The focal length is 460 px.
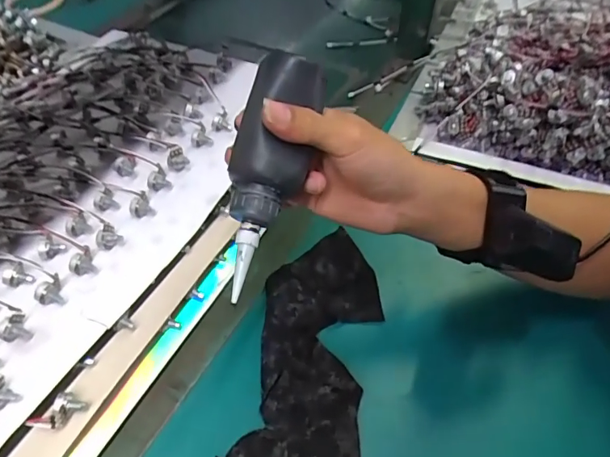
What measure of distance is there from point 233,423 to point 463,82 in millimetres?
418

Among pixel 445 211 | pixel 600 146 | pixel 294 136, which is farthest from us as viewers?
pixel 600 146

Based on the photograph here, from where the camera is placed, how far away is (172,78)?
0.51 metres

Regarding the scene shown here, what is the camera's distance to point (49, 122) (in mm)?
452

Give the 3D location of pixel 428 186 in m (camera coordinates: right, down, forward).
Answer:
(0.078, -0.027, 0.300)

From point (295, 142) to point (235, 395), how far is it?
0.652 ft

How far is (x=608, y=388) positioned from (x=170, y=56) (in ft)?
1.79

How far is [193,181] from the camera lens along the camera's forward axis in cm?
41.3

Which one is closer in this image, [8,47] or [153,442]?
[153,442]

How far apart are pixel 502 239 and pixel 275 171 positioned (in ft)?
0.47

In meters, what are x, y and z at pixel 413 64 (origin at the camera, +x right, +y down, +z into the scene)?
(0.137, -0.209, 0.603)

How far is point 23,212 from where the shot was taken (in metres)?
0.39

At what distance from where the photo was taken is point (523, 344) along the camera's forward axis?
0.40 meters

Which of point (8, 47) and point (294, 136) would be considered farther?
point (8, 47)

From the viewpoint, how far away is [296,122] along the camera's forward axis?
25.9 cm

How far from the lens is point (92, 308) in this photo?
0.34m

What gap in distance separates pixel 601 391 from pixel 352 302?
19.7 centimetres

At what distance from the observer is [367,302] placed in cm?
40.5

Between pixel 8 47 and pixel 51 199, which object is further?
pixel 8 47

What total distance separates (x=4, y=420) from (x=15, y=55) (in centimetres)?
49.6

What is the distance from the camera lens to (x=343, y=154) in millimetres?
273

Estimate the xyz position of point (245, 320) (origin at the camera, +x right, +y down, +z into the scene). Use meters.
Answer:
(-0.052, 0.079, 0.394)

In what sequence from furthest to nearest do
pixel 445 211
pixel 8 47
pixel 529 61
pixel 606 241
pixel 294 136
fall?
pixel 8 47 → pixel 529 61 → pixel 606 241 → pixel 445 211 → pixel 294 136
